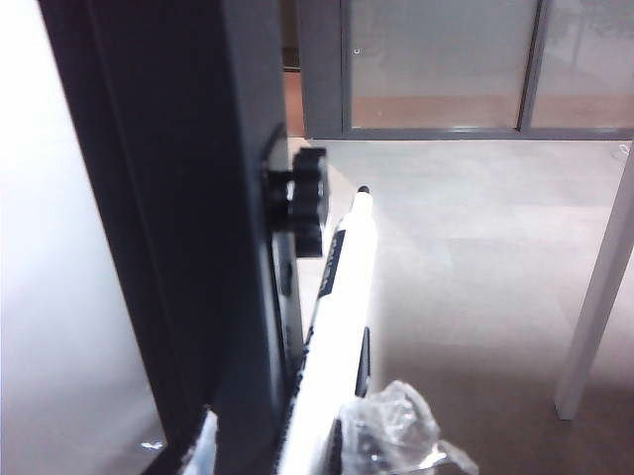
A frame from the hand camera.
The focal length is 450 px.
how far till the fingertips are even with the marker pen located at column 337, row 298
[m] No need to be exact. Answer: About 0.04 meters along the axis.
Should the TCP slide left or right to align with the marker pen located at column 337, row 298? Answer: Right, no doubt.
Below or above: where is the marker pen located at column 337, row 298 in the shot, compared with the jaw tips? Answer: In the shot, the marker pen located at column 337, row 298 is above the jaw tips.
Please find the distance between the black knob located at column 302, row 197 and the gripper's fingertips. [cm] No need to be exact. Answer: About 5 centimeters straight-line.
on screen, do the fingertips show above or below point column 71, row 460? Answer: In the picture, the fingertips are above point column 71, row 460.
